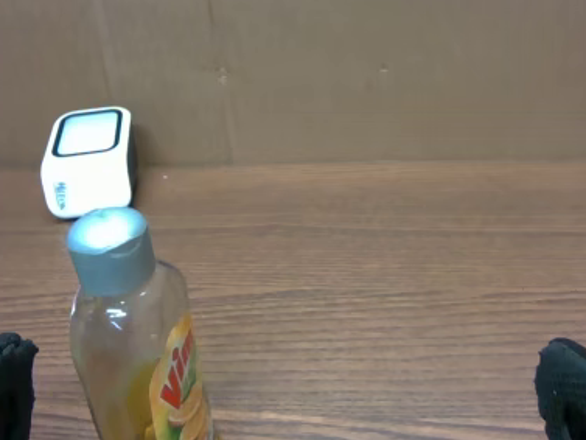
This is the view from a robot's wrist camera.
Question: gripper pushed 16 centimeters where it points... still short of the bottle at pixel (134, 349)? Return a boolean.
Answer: False

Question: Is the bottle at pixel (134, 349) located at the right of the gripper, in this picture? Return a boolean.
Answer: False

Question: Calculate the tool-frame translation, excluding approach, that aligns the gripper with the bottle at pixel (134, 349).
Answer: 6.6 centimeters left; 7.6 centimeters down

